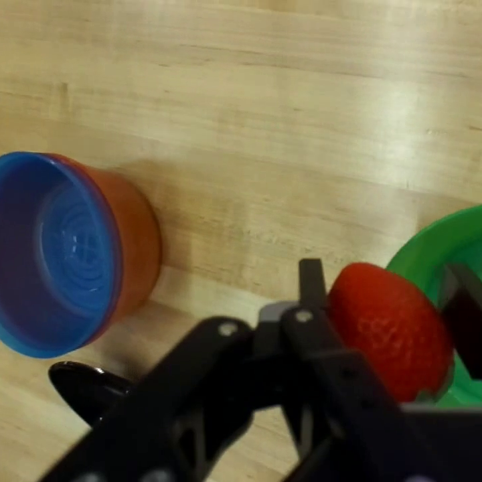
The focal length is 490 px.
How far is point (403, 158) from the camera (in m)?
0.252
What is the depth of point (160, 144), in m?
0.311
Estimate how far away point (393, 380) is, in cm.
13.8
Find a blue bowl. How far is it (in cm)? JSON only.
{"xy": [40, 253], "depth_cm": 33.3}
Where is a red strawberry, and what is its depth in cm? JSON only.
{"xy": [385, 318], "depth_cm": 14.7}
